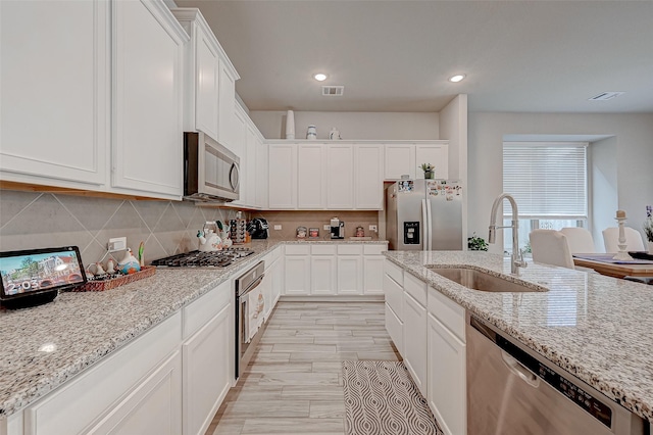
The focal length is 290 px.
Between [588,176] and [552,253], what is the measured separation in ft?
12.2

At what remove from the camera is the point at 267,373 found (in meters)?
2.17

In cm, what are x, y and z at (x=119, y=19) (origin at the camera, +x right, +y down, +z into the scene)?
(-88, -84, 122)

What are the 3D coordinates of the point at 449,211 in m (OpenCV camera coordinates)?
(1.64, -0.07, 3.82)

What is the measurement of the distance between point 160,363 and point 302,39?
2.81 m

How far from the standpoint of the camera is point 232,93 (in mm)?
2559

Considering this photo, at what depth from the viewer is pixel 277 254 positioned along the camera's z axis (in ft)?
11.7

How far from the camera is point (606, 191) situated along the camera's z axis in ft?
15.8

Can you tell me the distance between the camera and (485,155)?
4.64 metres

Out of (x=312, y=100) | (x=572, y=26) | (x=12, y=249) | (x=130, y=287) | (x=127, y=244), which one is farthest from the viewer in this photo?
(x=312, y=100)

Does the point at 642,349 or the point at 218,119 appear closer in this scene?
the point at 642,349

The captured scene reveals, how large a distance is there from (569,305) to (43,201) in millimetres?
2077

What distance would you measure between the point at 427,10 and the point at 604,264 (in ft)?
8.90

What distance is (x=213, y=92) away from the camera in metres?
2.11

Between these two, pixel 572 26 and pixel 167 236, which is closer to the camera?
pixel 167 236

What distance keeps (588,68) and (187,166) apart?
14.3 feet

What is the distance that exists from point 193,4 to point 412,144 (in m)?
3.13

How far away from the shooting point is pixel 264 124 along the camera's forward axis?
15.0 ft

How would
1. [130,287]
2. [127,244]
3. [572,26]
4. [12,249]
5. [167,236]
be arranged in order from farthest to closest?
[572,26], [167,236], [127,244], [130,287], [12,249]

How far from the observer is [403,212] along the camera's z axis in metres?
3.82

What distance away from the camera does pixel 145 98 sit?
1.41 meters

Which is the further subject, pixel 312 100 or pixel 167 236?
pixel 312 100

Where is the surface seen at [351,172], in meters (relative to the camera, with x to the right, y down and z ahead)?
(0.37, -0.68, 4.28)
